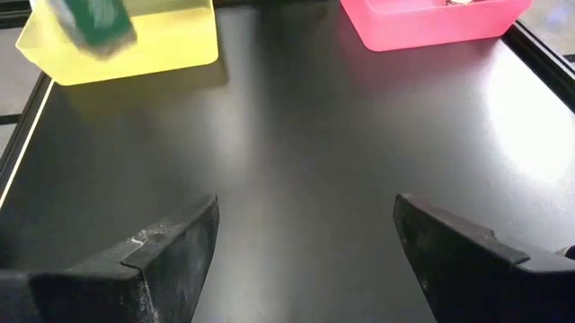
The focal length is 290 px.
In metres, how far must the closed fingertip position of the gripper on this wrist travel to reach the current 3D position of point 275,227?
0.196

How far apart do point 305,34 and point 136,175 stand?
1.115ft

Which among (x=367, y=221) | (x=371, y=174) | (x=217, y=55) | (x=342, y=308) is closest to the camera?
(x=342, y=308)

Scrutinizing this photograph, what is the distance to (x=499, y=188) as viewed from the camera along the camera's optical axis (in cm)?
31.6

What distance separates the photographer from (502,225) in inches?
11.53

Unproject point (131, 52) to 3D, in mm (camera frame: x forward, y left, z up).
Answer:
(395, 209, 147)

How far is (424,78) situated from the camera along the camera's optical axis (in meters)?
0.418

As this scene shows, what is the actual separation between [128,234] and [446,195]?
33.6 cm

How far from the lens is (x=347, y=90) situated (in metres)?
0.407

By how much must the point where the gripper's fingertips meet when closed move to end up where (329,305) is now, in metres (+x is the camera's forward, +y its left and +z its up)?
(0.148, -0.028, -0.109)

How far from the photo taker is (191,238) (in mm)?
81

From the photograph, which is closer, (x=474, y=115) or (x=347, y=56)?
(x=474, y=115)

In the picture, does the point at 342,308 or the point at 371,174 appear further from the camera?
the point at 371,174

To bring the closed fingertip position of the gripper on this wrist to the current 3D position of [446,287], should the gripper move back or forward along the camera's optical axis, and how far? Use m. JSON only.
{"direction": "back", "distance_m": 0.030}

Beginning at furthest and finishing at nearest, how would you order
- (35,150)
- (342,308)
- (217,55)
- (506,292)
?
(217,55) → (35,150) → (342,308) → (506,292)

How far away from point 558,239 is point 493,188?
6.9cm

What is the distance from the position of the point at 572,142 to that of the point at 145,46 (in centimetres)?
55.1

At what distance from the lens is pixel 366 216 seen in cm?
30.3

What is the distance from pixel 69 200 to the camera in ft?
1.043

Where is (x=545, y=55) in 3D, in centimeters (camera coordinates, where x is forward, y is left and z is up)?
(42.0, -37.7, 15.3)

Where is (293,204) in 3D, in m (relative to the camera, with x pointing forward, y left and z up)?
(0.312, -0.008, -0.046)

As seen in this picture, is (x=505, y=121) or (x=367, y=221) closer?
(x=367, y=221)

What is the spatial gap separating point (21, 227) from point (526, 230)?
1.692 feet

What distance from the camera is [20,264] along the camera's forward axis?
0.922ft

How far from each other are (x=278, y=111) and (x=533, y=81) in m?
0.364

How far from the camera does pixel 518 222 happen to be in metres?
0.294

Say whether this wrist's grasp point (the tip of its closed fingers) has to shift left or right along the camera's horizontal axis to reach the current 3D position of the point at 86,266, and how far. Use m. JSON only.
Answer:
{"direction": "left", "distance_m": 0.052}
